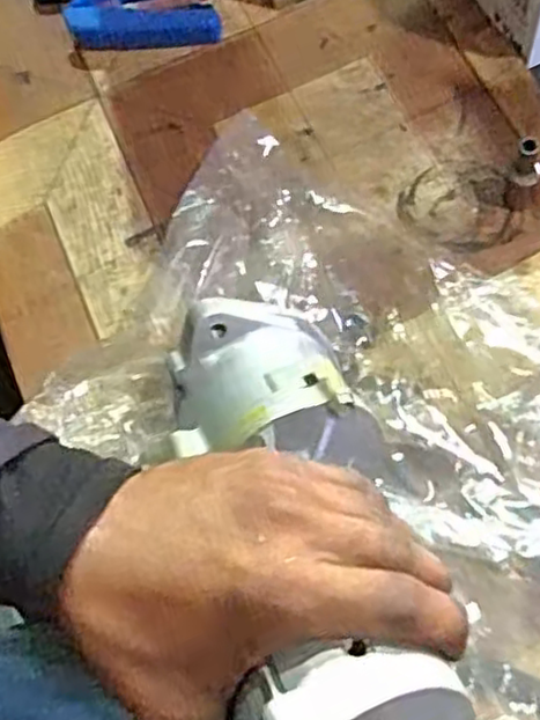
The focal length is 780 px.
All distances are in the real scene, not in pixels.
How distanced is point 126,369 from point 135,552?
0.189 m

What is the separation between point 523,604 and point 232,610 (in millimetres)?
224

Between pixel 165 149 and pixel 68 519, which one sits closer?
pixel 68 519

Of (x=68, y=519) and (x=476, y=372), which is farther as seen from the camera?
(x=476, y=372)

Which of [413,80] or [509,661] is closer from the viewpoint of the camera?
[509,661]

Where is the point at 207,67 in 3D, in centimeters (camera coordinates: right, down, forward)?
(-4.6, -22.1, 57.9)

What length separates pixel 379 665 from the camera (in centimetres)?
27.3

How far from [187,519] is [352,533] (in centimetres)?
6.0

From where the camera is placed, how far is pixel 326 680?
0.273m

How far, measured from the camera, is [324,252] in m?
0.508

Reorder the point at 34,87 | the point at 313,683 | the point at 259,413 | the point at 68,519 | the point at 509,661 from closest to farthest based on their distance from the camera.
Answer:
1. the point at 313,683
2. the point at 68,519
3. the point at 259,413
4. the point at 509,661
5. the point at 34,87

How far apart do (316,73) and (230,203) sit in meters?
0.134

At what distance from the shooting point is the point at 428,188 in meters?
0.518

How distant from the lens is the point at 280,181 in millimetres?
530

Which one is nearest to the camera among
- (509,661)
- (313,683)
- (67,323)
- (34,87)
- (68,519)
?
(313,683)

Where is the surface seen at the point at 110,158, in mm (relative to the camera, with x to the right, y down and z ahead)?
(-112, -147, 571)

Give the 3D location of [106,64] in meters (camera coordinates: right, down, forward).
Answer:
(-0.122, -0.226, 0.595)

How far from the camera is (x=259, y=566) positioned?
27.3 cm

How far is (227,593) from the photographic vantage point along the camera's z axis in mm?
274

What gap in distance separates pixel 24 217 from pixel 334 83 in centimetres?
23.9

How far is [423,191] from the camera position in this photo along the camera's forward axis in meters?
0.517

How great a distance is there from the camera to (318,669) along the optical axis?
0.907ft

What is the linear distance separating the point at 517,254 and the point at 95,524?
12.71 inches
